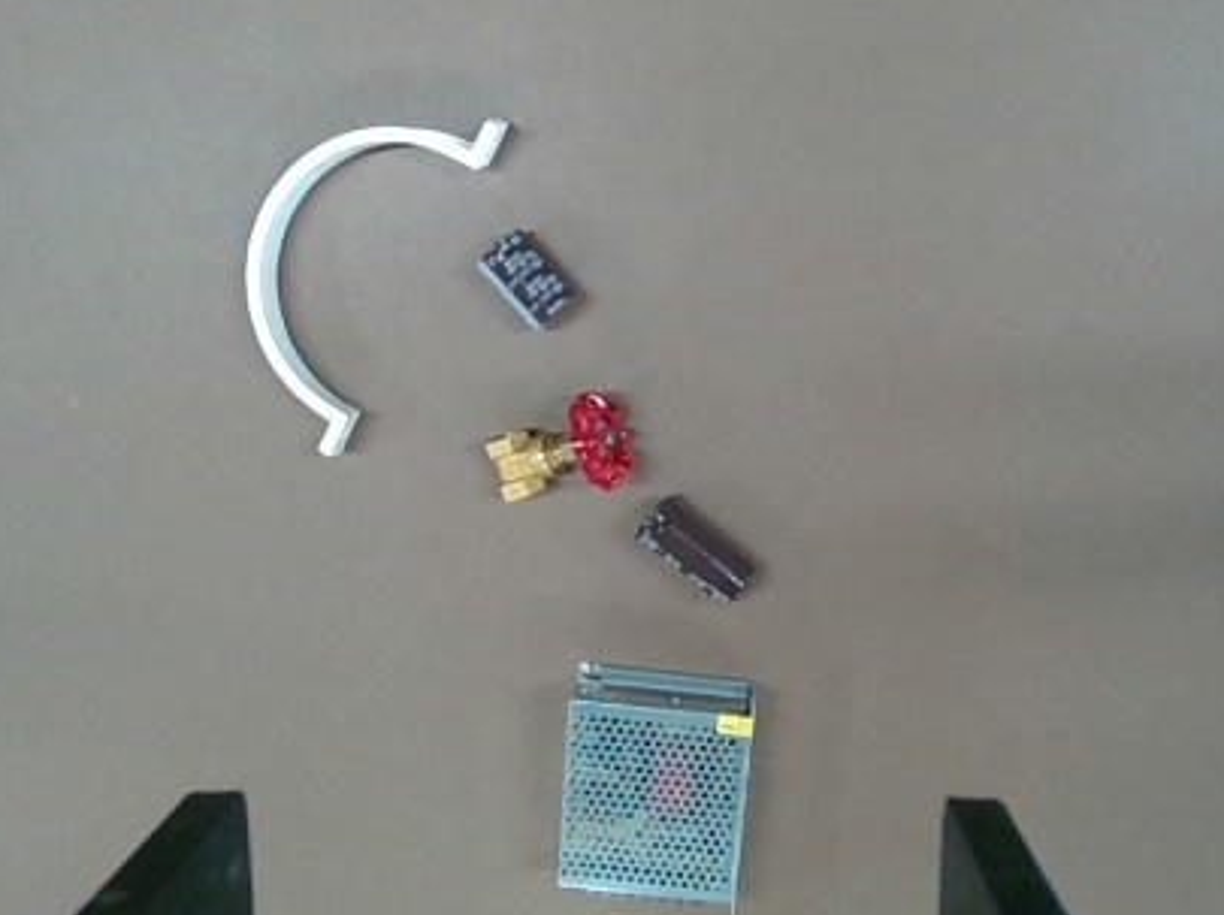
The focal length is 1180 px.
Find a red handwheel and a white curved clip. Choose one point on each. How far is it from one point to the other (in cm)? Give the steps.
Red handwheel: pixel (602, 439), depth ≈ 59.8 cm
White curved clip: pixel (472, 152), depth ≈ 60.0 cm
Difference in the image plane ≈ 16.1 cm
Depth difference = 60.0 - 59.8 = 0.2 cm
Straight-line distance = √(difference in the image plane² + depth difference²) = √(16.1² + 0.2²) = 16.1 cm
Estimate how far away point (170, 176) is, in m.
0.63
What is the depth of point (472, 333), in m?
0.64
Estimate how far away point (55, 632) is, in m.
0.68
